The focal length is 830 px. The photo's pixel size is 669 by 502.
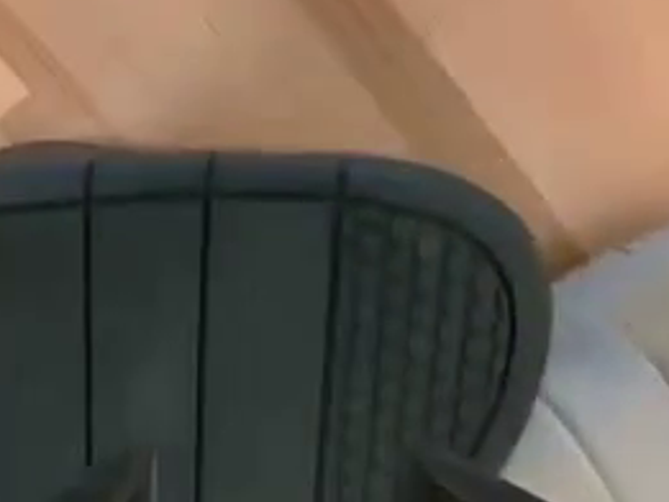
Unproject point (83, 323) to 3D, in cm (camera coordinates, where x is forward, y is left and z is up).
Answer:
(19.9, 6.2, -1.8)

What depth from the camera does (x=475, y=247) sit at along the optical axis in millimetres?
189

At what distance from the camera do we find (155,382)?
0.654ft

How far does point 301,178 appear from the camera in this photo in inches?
7.36

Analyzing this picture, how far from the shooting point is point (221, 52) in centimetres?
21.8

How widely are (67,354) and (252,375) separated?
0.155 feet

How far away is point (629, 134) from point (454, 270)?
71 mm

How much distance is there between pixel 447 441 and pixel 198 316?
0.065m

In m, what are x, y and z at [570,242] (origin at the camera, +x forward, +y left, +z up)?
(0.232, -0.061, 0.002)

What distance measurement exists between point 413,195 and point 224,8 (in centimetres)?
7.4

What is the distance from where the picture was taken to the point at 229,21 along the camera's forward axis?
0.714 ft

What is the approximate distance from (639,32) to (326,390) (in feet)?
0.391

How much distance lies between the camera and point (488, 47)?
22.3cm

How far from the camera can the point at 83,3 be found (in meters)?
0.214

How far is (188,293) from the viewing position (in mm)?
194

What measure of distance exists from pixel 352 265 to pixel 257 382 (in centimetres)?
3.6

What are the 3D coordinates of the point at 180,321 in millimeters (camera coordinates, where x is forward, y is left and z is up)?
(195, 37, -17)

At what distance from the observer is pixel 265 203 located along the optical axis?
188 mm
